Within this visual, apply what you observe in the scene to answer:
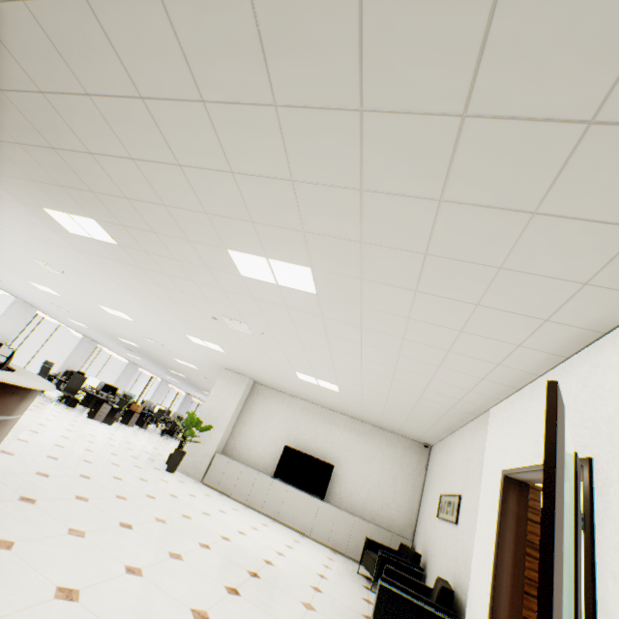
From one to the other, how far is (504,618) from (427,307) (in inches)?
116

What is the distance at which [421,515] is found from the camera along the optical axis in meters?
7.18

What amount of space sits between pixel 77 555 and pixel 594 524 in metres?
3.97

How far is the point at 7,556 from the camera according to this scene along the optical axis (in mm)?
2309

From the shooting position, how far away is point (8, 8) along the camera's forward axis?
1861mm

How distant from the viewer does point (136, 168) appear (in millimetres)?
2729

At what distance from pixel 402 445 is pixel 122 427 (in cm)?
1077

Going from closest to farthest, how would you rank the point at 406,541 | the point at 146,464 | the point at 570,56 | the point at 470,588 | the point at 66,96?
1. the point at 570,56
2. the point at 66,96
3. the point at 470,588
4. the point at 406,541
5. the point at 146,464

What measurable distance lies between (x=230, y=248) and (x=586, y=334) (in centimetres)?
323

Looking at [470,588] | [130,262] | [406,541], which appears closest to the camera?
[470,588]

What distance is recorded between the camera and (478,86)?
134 cm

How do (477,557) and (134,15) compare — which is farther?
(477,557)

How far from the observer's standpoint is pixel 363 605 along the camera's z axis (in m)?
4.44

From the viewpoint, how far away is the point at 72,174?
322 centimetres

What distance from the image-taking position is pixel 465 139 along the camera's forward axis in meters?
1.54

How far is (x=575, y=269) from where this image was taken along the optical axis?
6.38ft

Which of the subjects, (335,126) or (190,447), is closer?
(335,126)

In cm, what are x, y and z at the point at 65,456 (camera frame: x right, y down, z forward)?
(-421, 254, 534)

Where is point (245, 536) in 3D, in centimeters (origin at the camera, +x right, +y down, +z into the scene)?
(-110, 387, 528)

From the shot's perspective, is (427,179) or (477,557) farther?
(477,557)

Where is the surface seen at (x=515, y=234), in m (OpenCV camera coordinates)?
(1.26, -0.46, 1.89)

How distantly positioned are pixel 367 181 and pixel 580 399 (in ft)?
7.79

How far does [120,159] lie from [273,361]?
478 centimetres
